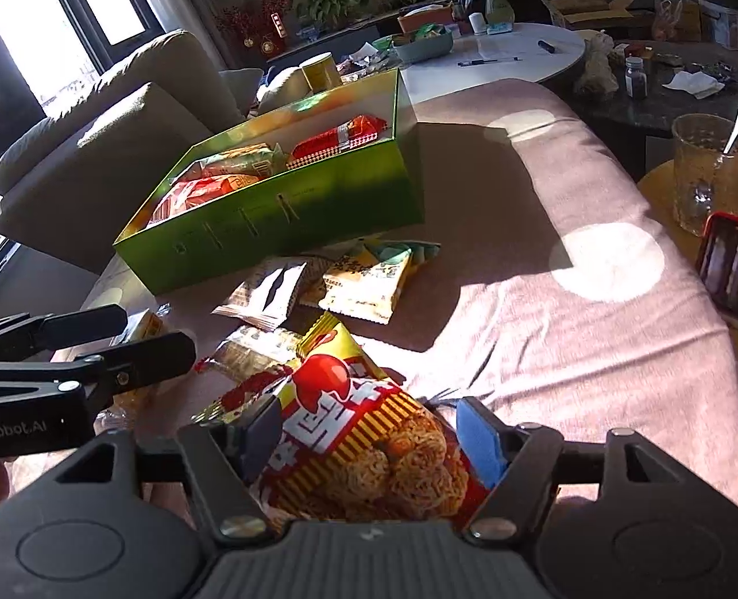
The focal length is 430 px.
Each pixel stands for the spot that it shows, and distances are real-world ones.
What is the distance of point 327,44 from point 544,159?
7.501 feet

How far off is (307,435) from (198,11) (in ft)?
8.790

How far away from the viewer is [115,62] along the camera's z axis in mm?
1572

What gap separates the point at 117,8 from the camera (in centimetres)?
162.2

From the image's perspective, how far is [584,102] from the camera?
73.8 cm

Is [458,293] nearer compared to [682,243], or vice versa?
[458,293]

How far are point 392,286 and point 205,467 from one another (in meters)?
0.183

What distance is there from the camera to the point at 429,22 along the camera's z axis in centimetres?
111.9

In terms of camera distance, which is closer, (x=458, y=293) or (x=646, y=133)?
(x=458, y=293)

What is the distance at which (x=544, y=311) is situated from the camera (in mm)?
216

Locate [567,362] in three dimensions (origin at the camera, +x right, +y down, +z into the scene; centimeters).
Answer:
(9.6, 3.0, 18.9)

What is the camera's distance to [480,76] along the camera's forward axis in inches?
30.92

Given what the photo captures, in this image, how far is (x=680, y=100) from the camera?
0.641m

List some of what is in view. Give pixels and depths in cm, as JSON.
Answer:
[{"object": "red noodle packet", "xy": [359, 438], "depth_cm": 13.5}, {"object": "pink tabletop", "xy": [565, 334], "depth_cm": 20.0}]

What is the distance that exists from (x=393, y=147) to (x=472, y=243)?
82 millimetres

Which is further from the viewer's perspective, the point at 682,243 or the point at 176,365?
the point at 682,243

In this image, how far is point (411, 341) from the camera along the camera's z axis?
236 mm

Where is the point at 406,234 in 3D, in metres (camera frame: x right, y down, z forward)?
(0.027, -0.047, 0.307)
